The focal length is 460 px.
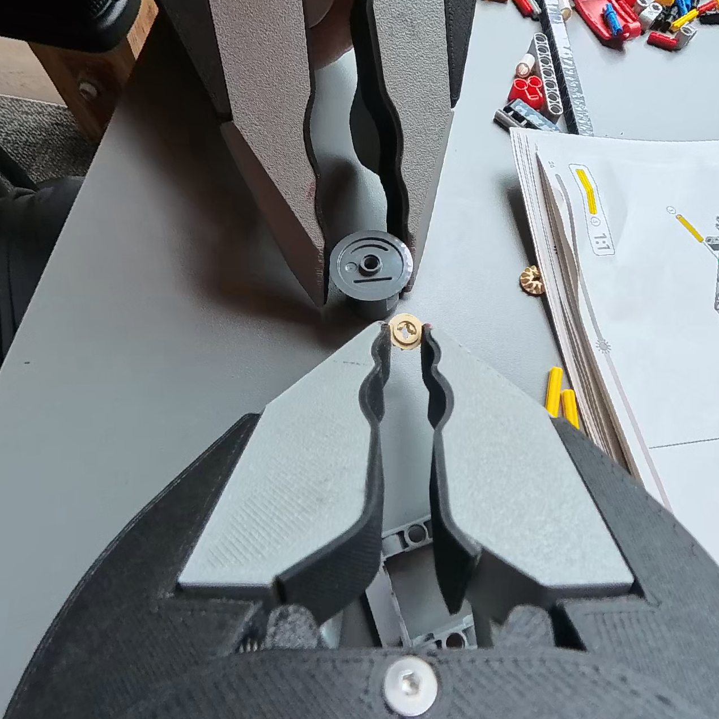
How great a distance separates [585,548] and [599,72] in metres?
0.269

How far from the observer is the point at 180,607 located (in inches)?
2.50

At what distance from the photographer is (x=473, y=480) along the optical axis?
78 millimetres

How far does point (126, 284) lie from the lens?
7.11 inches

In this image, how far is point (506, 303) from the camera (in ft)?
0.603

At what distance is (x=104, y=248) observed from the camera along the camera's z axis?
0.186 metres

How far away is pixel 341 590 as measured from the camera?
0.071 meters

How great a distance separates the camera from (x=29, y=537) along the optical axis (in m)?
0.148

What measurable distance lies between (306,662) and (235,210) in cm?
17.7

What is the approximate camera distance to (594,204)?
18.9cm

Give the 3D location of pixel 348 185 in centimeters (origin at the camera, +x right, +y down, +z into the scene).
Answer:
(-0.2, -7.5, 20.2)

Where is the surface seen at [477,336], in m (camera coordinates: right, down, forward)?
(0.049, -0.009, 0.178)

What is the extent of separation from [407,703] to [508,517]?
3.0 cm

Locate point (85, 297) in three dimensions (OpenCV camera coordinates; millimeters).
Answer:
(-97, -22, 178)

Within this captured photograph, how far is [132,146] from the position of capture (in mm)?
204
